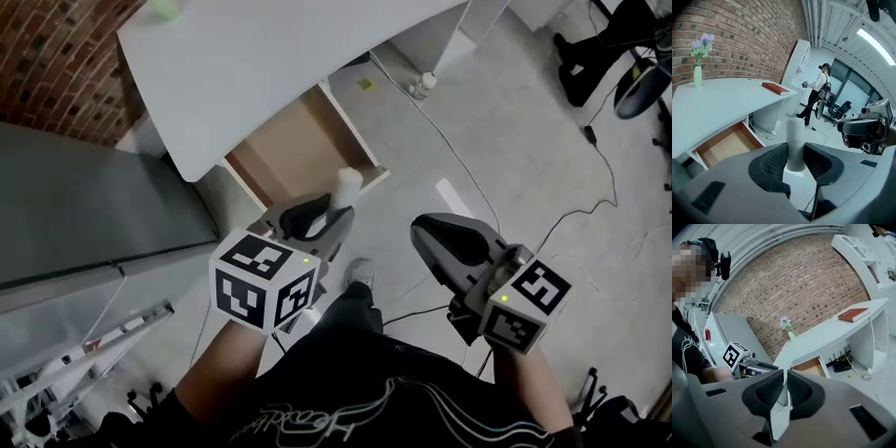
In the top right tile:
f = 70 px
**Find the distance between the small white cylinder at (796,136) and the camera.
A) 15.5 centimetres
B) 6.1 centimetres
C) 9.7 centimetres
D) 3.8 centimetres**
C

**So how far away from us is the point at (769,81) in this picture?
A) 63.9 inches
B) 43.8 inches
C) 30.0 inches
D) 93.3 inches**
B

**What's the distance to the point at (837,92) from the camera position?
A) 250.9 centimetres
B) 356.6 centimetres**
A

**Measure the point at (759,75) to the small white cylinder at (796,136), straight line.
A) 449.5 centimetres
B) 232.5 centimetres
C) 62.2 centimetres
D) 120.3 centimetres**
D

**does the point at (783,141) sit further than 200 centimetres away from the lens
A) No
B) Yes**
A

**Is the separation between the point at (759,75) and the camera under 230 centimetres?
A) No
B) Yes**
B

